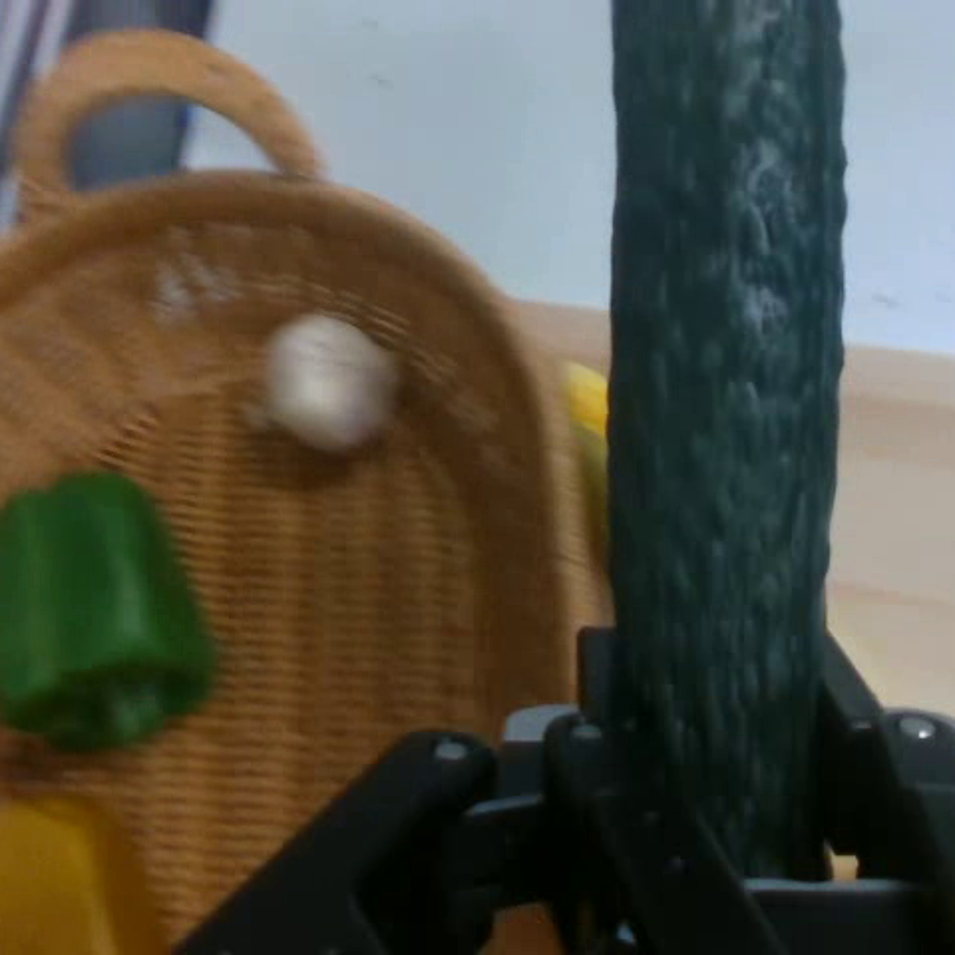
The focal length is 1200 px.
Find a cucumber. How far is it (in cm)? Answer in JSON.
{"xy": [725, 398], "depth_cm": 14.1}
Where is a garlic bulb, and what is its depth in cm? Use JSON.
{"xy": [331, 384], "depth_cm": 41.8}
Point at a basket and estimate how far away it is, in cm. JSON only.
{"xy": [388, 599], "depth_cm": 42.5}
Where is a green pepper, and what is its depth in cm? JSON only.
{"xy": [78, 607], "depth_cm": 37.3}
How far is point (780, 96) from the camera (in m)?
0.14
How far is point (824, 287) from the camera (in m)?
0.14
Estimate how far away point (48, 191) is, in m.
0.42
